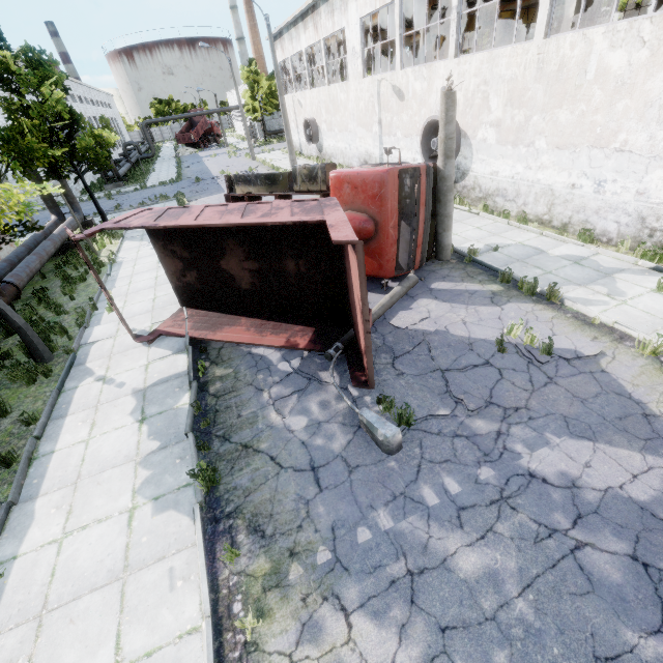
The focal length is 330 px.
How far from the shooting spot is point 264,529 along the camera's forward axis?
4.77m

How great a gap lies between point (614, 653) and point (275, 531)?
3931 millimetres

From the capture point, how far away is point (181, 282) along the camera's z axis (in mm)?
9773

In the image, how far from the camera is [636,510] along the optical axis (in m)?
4.34

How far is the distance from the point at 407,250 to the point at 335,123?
20.4 m

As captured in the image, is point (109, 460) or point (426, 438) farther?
point (109, 460)

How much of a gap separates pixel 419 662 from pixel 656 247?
1113 centimetres

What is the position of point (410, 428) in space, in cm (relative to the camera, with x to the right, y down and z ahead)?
(139, 170, 582)

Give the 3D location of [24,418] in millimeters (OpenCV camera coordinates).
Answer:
(-6479, 1825, 6992)

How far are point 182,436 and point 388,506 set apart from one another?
4.03 m

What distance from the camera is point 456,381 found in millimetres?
6500

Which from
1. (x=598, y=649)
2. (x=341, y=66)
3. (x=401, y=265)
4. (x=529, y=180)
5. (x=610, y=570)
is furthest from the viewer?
(x=341, y=66)

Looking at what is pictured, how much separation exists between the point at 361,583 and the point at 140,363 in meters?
7.25

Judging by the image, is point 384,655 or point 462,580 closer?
point 384,655

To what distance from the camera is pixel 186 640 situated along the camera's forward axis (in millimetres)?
3873

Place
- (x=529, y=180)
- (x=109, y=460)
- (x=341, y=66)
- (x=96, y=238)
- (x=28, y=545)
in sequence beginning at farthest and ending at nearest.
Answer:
(x=341, y=66)
(x=96, y=238)
(x=529, y=180)
(x=109, y=460)
(x=28, y=545)

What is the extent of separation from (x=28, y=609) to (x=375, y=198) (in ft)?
31.5

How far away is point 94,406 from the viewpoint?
291 inches

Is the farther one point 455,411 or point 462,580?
point 455,411

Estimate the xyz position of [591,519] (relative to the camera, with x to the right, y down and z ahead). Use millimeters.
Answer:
(3382, 2450, 4320)

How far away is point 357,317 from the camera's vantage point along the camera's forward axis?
6.35 m

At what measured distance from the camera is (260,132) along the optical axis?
54844mm

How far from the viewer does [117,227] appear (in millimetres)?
7414
